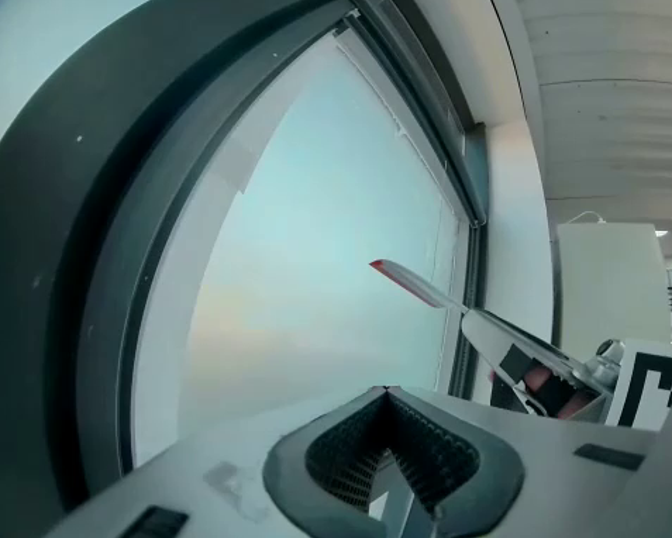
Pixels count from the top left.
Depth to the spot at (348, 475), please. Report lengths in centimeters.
6.6 centimeters, roughly.
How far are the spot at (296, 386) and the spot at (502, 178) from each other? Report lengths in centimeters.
Around 113.4 centimeters.
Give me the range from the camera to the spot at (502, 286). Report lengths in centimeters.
Around 64.2 centimeters.
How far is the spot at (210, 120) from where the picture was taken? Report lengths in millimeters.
The camera is 149 millimeters from the spot at (210, 120).
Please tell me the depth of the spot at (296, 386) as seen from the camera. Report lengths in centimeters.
Maybe 28.7 centimeters.
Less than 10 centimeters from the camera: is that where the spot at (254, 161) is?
no
